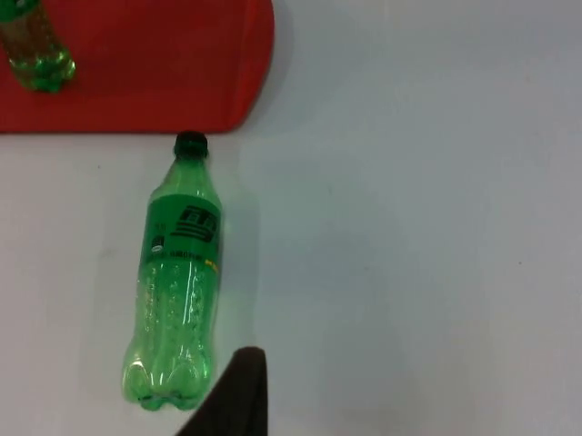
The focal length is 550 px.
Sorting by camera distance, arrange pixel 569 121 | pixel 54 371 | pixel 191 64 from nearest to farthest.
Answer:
pixel 54 371, pixel 569 121, pixel 191 64

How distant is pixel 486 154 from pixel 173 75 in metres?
0.333

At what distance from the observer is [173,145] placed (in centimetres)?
55.1

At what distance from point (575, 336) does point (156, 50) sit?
0.501 metres

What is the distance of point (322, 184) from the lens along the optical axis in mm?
518

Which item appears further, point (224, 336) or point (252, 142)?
point (252, 142)

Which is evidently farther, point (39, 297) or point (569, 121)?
point (569, 121)

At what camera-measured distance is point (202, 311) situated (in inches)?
16.25

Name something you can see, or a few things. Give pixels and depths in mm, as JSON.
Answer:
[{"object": "upright bottle", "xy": [35, 54], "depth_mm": 547}]

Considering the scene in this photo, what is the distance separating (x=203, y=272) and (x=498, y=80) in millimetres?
373

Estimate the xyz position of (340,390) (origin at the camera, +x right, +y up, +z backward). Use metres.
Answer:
(0.038, -0.118, -0.417)

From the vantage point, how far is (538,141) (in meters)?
0.532

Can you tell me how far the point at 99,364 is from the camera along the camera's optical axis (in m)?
0.436

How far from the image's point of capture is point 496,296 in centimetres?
45.0

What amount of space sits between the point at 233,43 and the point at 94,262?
29.5cm

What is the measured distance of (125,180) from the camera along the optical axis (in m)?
0.530

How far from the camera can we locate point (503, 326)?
1.433 ft

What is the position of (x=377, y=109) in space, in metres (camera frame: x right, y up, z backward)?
(0.089, 0.127, -0.565)
